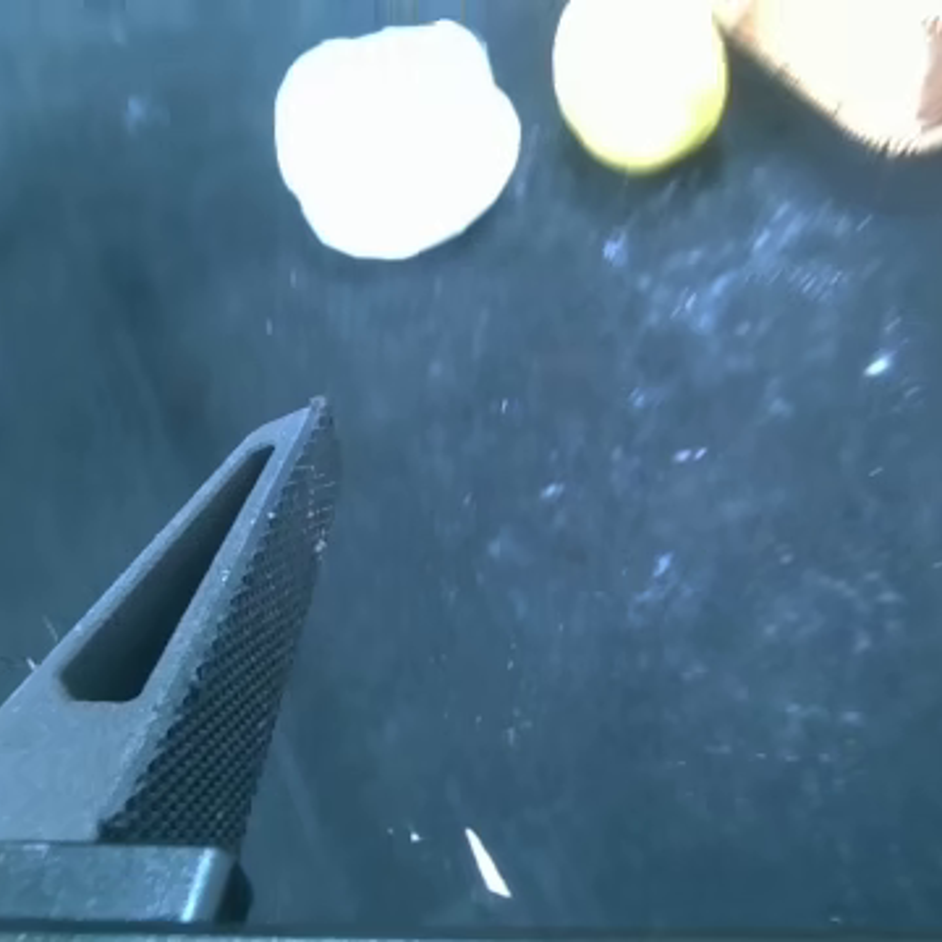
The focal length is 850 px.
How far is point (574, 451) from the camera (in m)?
0.31
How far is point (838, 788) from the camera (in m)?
0.25
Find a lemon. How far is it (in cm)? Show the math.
Position in the image: (642, 51)
Edges: (556, 86), (726, 86)
Size in pixels = 726 - 556 = 170 px
True size ≈ 6.9 cm
Depth = focal length * true size / size in pixels = 850 * 6.9 / 170 = 34.5 cm
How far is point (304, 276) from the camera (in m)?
0.38
